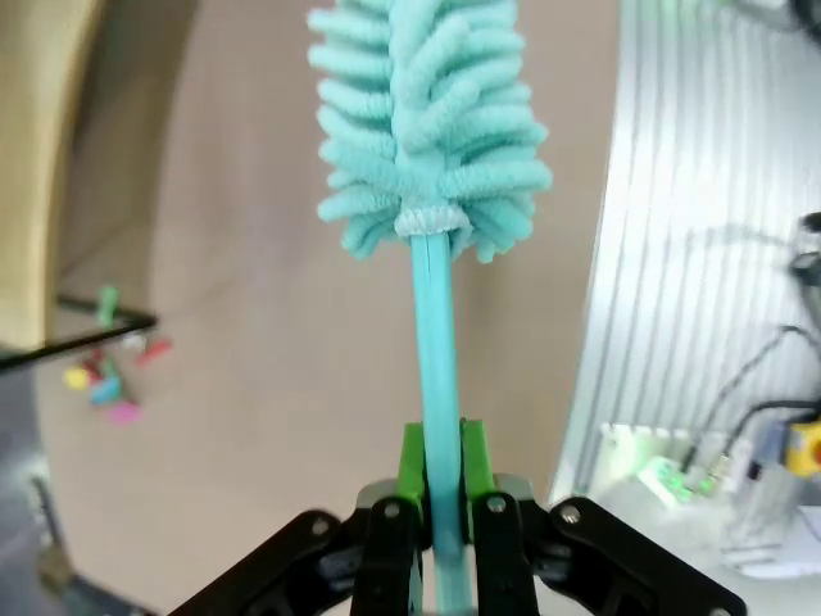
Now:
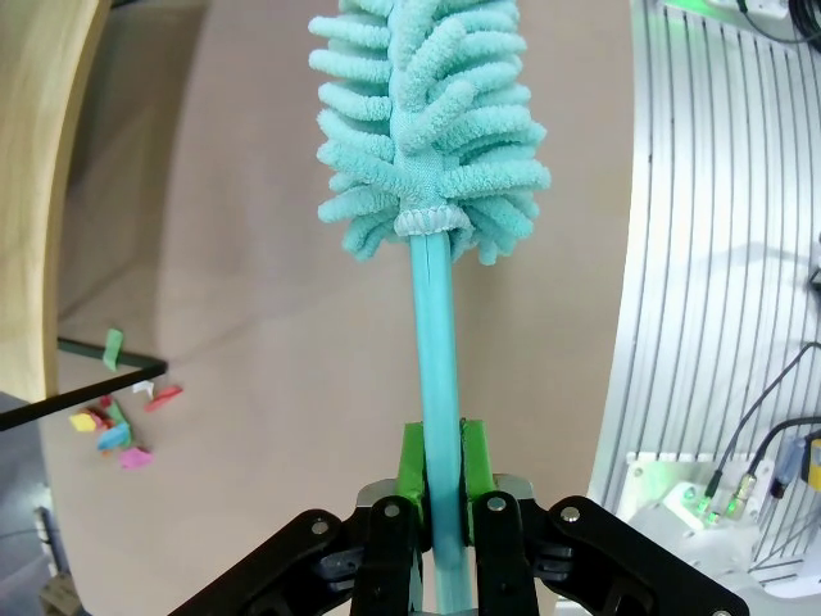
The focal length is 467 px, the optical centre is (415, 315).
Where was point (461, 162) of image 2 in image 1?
moved
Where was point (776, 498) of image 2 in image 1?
[754, 480]
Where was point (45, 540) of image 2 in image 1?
[40, 511]
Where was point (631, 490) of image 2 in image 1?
[606, 462]
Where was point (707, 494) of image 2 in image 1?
[682, 470]
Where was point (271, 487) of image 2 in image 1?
[252, 438]
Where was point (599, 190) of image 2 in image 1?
[574, 162]
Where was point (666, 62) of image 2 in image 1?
[654, 44]
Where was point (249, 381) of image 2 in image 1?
[234, 336]
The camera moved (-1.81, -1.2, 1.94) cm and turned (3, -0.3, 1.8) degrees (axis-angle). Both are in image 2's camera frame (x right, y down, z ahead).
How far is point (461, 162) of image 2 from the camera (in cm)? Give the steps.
Same point in image 1: it moved, so can't triangulate
Depth ≈ 11.0 cm
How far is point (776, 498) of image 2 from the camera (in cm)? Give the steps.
Same point in image 1: (754, 480)
Lens distortion: too large to triangulate
Depth ≈ 48.2 cm
